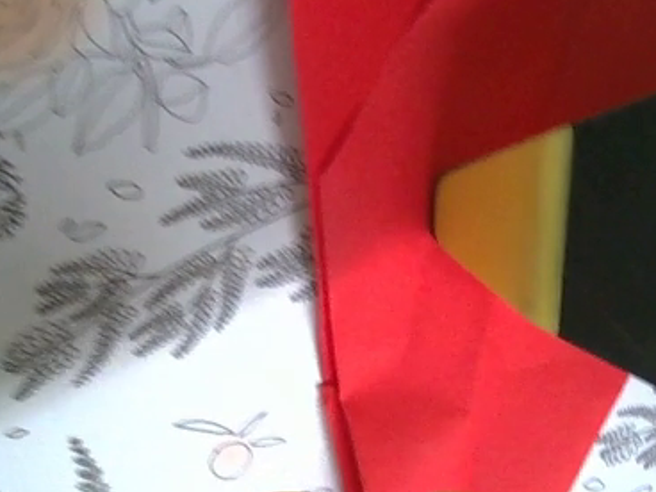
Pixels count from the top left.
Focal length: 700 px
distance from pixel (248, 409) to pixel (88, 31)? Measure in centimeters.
It's about 7.8 cm.
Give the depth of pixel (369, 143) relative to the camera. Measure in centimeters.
14.1 cm.
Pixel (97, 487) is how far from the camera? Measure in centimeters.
The camera is 13.5 cm from pixel (97, 487).
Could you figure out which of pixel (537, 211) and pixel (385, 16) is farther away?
Pixel (385, 16) is further.
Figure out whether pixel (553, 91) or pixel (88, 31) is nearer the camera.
Pixel (88, 31) is the nearer one.
